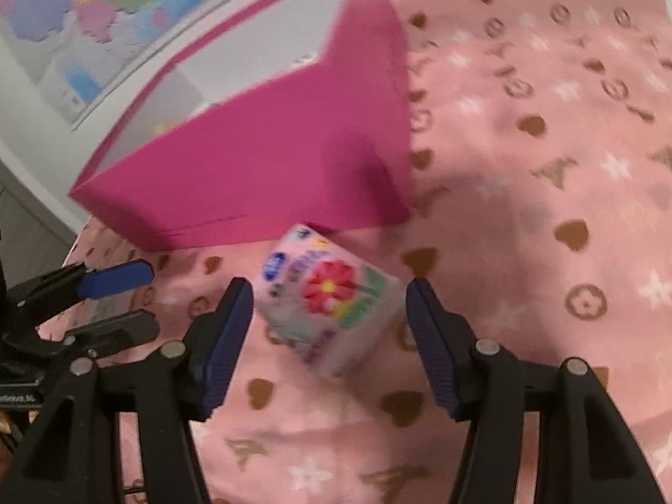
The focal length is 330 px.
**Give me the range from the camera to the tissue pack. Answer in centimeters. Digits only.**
13.9

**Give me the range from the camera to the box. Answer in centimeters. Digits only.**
15.6

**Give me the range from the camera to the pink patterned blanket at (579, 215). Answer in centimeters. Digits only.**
12.6

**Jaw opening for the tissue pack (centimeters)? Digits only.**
5.1

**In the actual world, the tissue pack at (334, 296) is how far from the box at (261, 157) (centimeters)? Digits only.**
7.4

